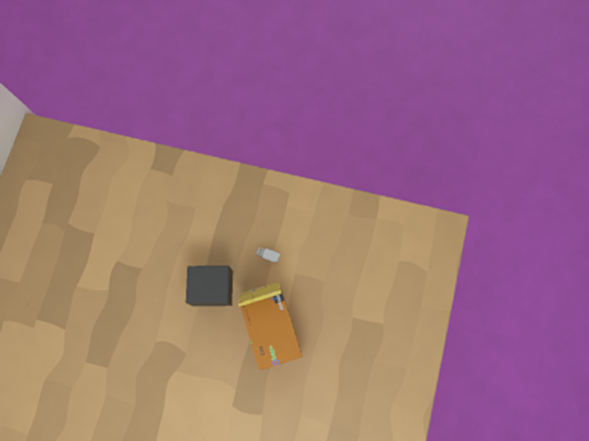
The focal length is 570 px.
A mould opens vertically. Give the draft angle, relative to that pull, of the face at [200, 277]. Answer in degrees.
approx. 90°
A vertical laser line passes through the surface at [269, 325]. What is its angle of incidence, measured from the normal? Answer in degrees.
approx. 0°
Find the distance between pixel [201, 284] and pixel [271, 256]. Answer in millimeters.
approx. 121 millimeters
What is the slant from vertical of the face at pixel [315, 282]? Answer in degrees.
approx. 90°
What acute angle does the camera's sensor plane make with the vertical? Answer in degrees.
approx. 76°
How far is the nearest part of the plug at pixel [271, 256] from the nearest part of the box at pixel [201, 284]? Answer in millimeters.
approx. 45 millimeters
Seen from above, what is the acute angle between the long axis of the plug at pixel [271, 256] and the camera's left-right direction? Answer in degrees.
approx. 20°
